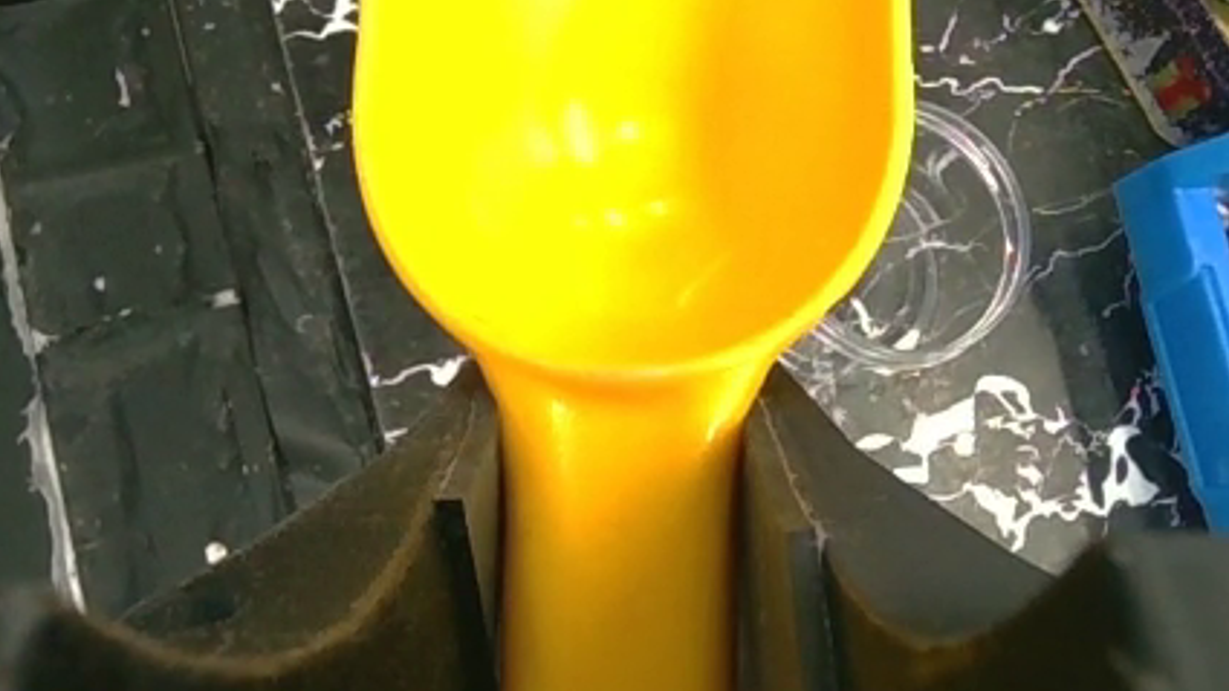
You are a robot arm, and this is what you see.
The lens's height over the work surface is 39.9 cm.
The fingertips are 25.4 cm off the work surface.
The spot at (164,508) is 0.0 cm above the work surface.
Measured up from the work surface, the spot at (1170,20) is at 3.7 cm.
